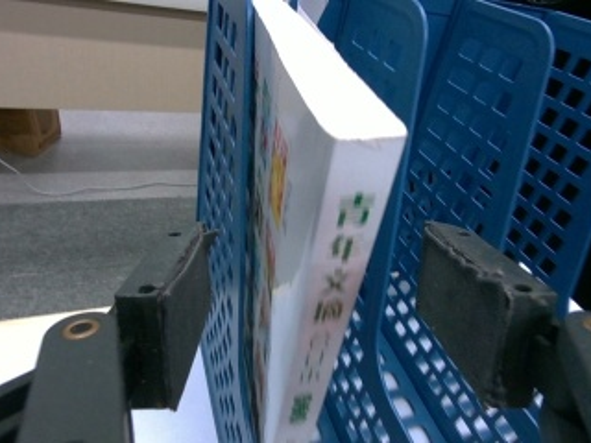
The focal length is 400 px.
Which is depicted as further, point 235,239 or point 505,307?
point 235,239

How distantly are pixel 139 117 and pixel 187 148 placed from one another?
38.2 centimetres

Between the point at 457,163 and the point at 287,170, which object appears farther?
the point at 457,163

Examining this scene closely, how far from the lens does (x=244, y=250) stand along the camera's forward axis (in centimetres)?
19.0

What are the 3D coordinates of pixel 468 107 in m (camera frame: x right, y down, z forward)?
(0.115, -0.076, 0.270)

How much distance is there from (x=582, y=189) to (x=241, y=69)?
0.836 ft

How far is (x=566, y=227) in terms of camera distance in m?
0.296

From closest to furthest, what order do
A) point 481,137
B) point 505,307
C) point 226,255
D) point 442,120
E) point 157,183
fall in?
point 505,307
point 226,255
point 481,137
point 442,120
point 157,183

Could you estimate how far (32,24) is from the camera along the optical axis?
1.118m

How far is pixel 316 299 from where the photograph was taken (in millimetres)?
109

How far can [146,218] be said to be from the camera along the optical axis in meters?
1.448

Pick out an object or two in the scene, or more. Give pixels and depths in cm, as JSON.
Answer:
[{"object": "book", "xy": [307, 277], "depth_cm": 10.4}]

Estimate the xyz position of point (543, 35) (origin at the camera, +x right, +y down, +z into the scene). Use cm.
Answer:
(13.2, -9.9, 21.6)

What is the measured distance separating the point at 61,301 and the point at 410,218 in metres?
1.098

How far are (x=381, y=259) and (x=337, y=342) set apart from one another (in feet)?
0.362

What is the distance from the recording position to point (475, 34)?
26.2cm

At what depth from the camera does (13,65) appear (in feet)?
3.841

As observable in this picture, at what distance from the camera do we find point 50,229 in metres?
1.306
